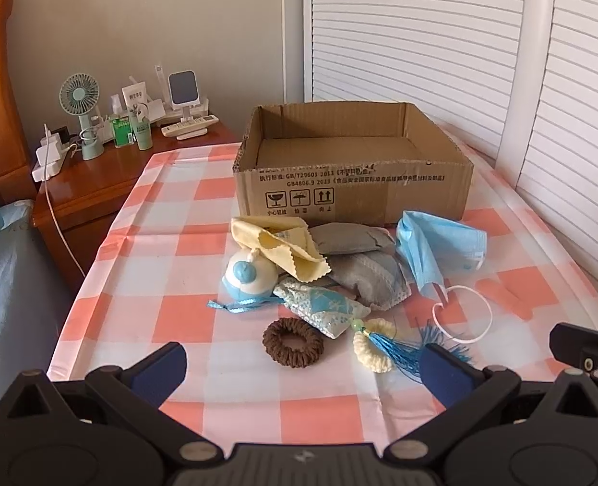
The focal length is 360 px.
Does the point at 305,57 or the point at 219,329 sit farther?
the point at 305,57

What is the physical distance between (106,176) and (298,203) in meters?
0.508

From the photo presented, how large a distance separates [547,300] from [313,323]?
0.785 feet

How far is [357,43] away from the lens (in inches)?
31.76

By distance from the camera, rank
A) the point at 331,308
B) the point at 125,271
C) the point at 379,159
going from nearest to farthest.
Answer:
the point at 331,308, the point at 125,271, the point at 379,159

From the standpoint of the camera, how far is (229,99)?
3.476 ft

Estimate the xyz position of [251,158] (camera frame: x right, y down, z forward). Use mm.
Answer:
(-61, -109, 449)

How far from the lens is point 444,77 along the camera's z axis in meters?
0.611

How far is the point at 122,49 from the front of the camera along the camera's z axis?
2.650 ft

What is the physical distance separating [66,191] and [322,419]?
68.9 cm

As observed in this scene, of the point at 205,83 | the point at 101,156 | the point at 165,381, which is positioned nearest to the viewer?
the point at 165,381

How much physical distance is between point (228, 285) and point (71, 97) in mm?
713

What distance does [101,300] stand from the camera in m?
0.315

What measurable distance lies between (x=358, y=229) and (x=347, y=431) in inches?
7.52

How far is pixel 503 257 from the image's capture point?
348 millimetres

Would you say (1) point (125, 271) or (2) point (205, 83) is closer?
(1) point (125, 271)

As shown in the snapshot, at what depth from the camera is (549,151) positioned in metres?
0.427

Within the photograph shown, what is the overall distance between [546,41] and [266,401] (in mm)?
564

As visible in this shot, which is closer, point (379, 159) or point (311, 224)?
point (311, 224)

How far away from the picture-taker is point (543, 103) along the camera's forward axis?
40.8 centimetres

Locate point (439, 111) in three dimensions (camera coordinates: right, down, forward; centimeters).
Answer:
(28.5, -27.2, 65.6)

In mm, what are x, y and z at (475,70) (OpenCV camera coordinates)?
(315, -315, 534)

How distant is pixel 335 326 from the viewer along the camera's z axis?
260mm
